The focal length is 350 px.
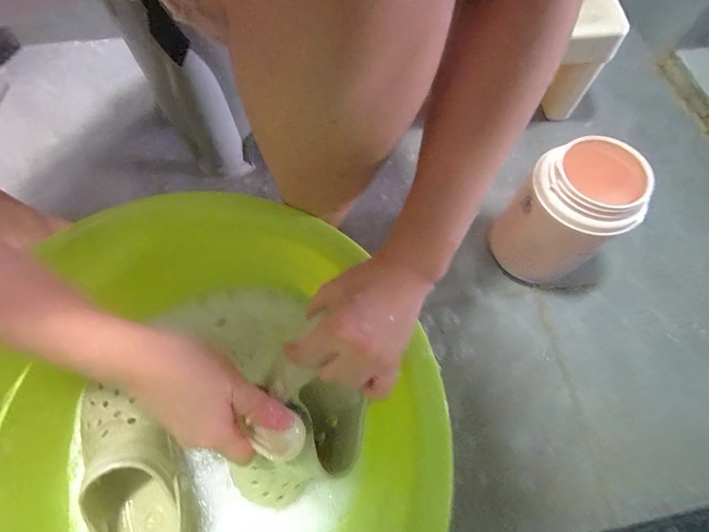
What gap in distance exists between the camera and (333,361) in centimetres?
27.4

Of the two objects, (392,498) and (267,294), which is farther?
(267,294)

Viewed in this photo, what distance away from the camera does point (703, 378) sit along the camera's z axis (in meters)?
0.452

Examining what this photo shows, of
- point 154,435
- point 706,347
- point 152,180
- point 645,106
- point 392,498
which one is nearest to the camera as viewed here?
point 392,498

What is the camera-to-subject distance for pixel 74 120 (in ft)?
2.267

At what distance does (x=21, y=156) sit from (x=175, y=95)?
36.4 centimetres

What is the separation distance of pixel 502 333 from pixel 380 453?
256 millimetres

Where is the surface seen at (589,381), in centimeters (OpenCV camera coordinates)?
(31.3, 15.4, 46.1)

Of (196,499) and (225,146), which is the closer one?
(196,499)

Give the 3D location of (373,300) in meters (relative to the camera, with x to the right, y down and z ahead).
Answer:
(0.015, 0.027, 0.265)

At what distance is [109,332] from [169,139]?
0.539 metres

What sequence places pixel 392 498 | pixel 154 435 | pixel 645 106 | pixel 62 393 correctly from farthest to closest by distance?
1. pixel 645 106
2. pixel 62 393
3. pixel 154 435
4. pixel 392 498

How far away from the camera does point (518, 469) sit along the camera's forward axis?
16.72 inches

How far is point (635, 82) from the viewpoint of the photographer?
74.4 cm

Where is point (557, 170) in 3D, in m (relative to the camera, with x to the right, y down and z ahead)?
(0.223, -0.105, 0.380)

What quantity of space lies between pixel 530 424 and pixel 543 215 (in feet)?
0.876

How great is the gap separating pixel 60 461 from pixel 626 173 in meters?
0.726

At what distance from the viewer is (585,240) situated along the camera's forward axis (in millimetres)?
384

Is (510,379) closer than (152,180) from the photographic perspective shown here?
Yes

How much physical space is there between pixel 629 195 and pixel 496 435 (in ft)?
1.078

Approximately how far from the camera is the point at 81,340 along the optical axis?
9.16 inches

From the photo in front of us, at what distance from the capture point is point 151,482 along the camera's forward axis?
39.8 centimetres

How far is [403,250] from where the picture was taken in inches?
11.08
